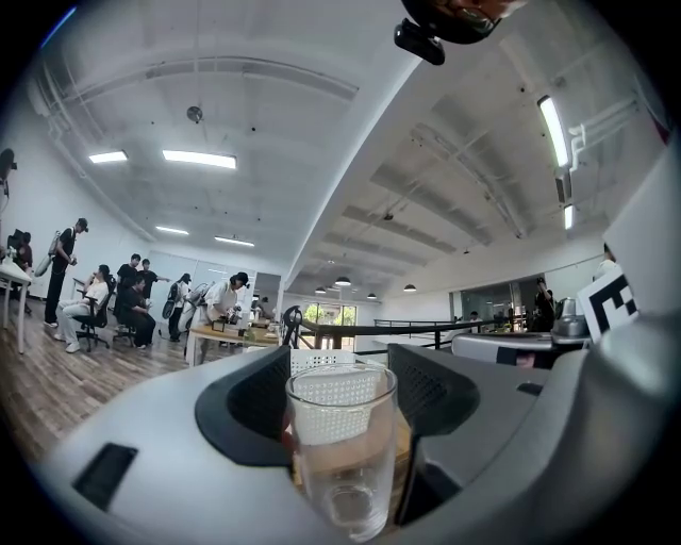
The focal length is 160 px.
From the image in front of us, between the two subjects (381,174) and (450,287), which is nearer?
(381,174)

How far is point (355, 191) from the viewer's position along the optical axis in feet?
4.44

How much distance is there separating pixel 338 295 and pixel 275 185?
5.61m

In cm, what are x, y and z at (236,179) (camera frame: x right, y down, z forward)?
(-234.3, -204.7, 303.4)

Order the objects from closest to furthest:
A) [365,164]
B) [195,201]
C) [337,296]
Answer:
[365,164]
[195,201]
[337,296]

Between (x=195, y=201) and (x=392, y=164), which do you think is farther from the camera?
(x=195, y=201)

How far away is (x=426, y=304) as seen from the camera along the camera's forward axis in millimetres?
6875

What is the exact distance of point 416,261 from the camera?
7.12m

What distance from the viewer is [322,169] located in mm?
2918

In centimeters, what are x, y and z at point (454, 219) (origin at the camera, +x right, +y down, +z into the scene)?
(329.3, -138.2, 386.9)

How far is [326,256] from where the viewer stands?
6.95 m

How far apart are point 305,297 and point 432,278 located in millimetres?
5917

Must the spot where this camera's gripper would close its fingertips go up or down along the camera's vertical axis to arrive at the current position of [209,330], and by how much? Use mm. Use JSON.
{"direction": "down", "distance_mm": 704}

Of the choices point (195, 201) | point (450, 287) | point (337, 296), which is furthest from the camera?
point (337, 296)

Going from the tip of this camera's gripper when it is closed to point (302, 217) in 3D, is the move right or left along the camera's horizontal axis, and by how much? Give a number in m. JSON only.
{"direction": "left", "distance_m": 1.069}

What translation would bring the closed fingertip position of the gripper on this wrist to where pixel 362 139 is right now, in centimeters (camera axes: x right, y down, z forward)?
(15.0, -91.9, 79.3)

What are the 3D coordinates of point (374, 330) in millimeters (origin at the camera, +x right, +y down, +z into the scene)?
(355, 631, 1539)

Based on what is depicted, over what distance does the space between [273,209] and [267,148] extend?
6.332 ft

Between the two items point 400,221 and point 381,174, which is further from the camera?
point 400,221

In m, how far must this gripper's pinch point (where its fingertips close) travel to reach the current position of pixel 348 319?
7.76

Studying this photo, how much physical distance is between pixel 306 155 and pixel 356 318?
7.04 meters

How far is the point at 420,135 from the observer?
69.17 inches

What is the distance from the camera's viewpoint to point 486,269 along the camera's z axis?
4788 mm

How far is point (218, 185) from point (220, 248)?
269.9 cm

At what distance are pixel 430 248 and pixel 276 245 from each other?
620.3 centimetres

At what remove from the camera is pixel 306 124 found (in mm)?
1980

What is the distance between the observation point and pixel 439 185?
294.3cm
